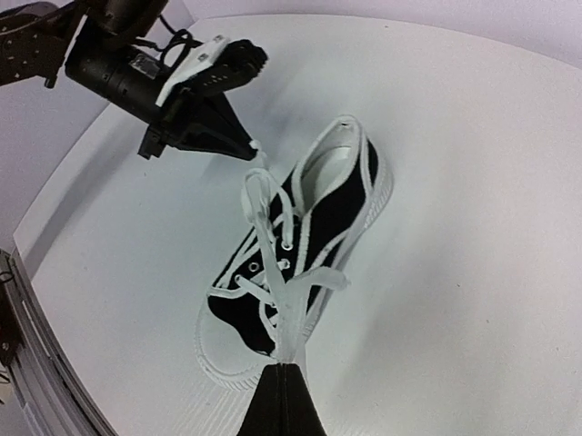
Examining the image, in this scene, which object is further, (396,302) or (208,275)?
(208,275)

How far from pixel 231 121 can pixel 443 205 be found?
213mm

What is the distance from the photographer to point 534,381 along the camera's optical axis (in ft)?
0.554

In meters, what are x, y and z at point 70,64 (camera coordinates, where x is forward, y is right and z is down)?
(0.212, -0.193, -0.138)

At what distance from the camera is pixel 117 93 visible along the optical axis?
0.765ft

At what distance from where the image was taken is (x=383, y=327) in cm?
23.5

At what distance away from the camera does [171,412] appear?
249 millimetres

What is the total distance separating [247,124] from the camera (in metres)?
0.402

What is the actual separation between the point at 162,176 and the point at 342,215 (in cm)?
28.4

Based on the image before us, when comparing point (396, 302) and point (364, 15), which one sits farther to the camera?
point (364, 15)

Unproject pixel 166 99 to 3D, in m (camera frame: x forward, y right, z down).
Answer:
(0.239, -0.100, -0.101)

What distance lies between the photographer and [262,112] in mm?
406

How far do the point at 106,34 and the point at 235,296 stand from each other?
0.251 m

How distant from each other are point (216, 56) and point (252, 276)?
16.7cm

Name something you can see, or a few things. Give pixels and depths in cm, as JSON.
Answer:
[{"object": "shoe", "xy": [338, 207], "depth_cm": 22.9}]

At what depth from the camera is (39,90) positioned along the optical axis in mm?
470

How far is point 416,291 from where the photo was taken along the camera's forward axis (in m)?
0.240

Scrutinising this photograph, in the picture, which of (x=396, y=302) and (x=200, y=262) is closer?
(x=396, y=302)
